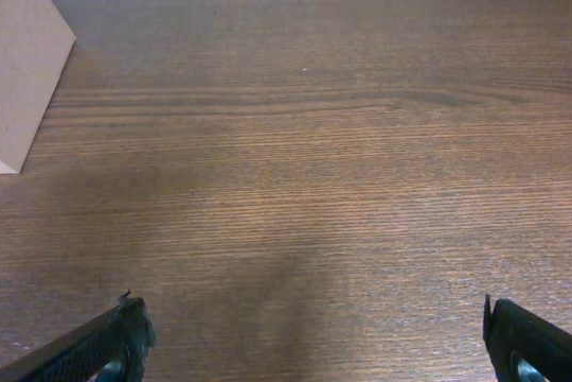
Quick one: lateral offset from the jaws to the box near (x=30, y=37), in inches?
7.8 to the left
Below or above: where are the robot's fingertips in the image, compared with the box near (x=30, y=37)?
below
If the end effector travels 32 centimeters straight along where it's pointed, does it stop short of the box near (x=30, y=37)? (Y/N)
N
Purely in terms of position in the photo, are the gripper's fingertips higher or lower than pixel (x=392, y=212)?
lower
